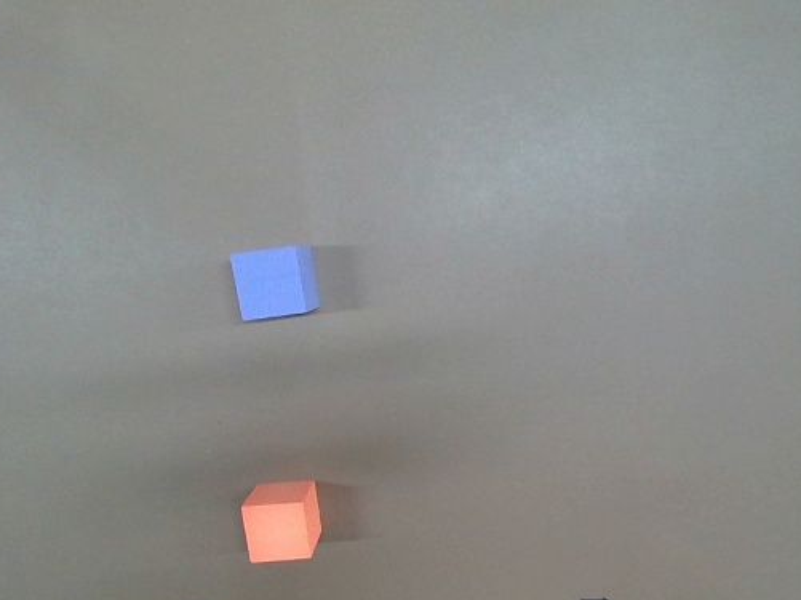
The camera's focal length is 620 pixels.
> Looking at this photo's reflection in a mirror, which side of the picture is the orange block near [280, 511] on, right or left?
right
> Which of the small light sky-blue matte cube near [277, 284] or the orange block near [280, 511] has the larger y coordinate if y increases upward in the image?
the small light sky-blue matte cube
